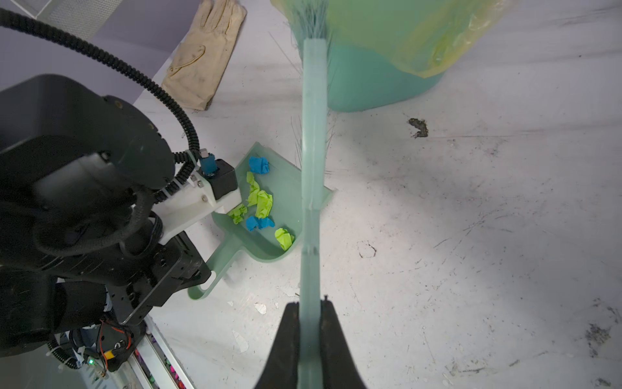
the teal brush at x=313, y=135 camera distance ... 0.09m
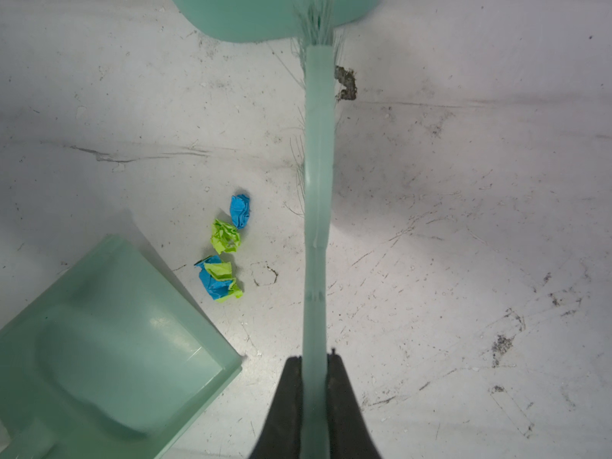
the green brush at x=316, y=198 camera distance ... 0.09m
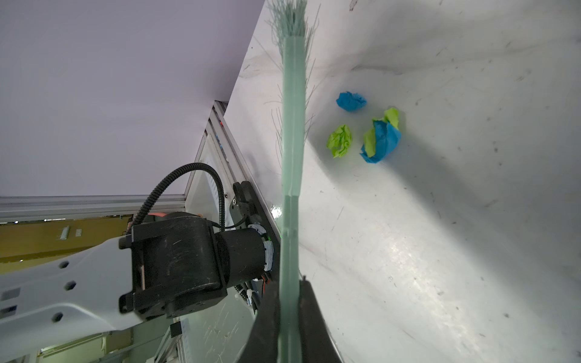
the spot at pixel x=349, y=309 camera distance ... 0.19m
